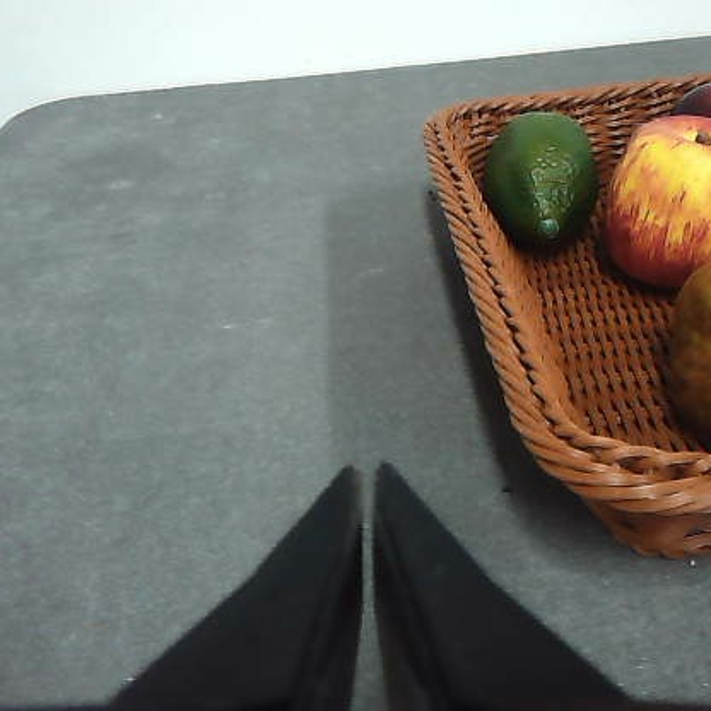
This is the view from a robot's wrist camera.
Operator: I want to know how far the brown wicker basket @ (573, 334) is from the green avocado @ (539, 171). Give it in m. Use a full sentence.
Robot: The real-world distance between the brown wicker basket @ (573, 334) and the green avocado @ (539, 171) is approximately 0.081 m.
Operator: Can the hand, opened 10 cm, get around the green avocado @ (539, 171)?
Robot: Yes.
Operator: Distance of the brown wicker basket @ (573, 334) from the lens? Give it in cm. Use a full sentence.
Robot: Looking through the camera, the brown wicker basket @ (573, 334) is about 32.9 cm away.
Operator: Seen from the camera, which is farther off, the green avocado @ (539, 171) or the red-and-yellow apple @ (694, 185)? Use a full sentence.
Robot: In terms of distance to the camera, between the green avocado @ (539, 171) and the red-and-yellow apple @ (694, 185) the larger belongs to the green avocado.
